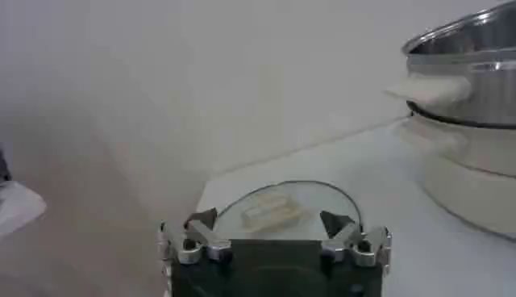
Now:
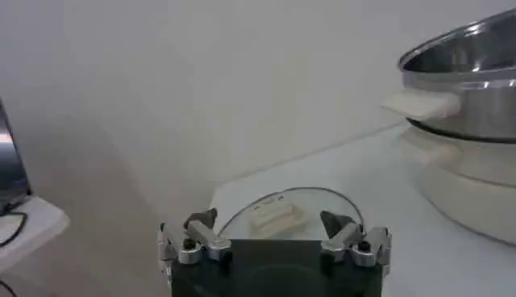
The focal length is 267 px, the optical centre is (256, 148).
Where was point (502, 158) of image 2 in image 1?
[514, 147]
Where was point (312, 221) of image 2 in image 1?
[307, 214]
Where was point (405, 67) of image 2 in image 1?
[410, 52]
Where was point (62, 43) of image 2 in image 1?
[50, 22]
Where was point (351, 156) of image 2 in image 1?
[348, 151]
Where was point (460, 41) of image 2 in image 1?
[469, 30]
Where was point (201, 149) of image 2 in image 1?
[195, 140]
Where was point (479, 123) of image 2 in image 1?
[490, 108]
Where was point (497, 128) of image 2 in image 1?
[511, 114]
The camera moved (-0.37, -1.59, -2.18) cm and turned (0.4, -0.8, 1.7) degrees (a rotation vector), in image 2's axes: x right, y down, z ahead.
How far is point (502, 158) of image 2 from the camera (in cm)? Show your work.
In image 1: (514, 147)
Lens distortion: small
With the camera's turn undone = (514, 147) rotated by (-0.4, 0.8, -1.7) degrees = (521, 141)
Shift in x = 521 - 502 = 19 px
Pixels from centre = 521 - 256 = 265 px
Depth = (focal length * move right - pixels from centre * move ahead) / shift = (267 * (-0.37) - 265 * (-2.18)) / 19 = (-98.79 - (-577.7)) / 19 = 478.91 / 19 = 25.2 cm
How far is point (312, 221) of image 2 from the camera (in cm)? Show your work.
In image 1: (307, 214)
Lens distortion: small
With the camera's turn undone = (307, 214) rotated by (-0.4, 0.8, -1.7) degrees = (313, 215)
Shift in y = 215 - 221 = -6 px, too small to triangulate
Depth ~ 48.4 cm
